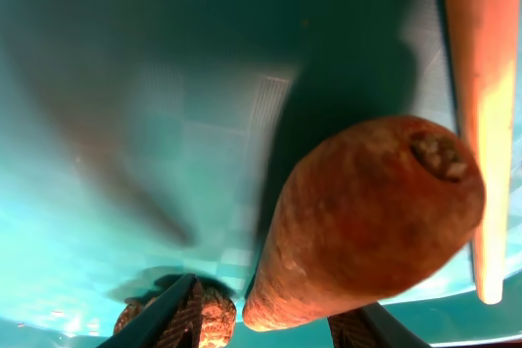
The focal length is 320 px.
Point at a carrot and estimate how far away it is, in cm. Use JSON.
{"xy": [364, 216], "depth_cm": 4.6}
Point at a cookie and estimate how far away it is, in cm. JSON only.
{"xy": [213, 319], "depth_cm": 11.9}
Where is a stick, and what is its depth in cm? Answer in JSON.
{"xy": [488, 147], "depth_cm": 5.6}
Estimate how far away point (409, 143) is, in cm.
4.5
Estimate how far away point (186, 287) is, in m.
0.083
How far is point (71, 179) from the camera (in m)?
0.079
